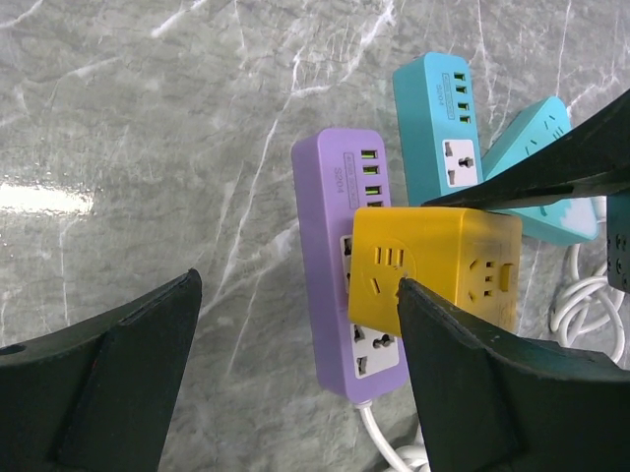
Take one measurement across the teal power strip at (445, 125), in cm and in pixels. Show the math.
True span ≈ 5.7 cm
Edge pixels: (400, 131), (475, 122)
Span in pixels = √((475 - 400)² + (131 - 122)²) = 76 px
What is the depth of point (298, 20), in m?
0.244
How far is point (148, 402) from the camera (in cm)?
10.4
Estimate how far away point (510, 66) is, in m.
0.366
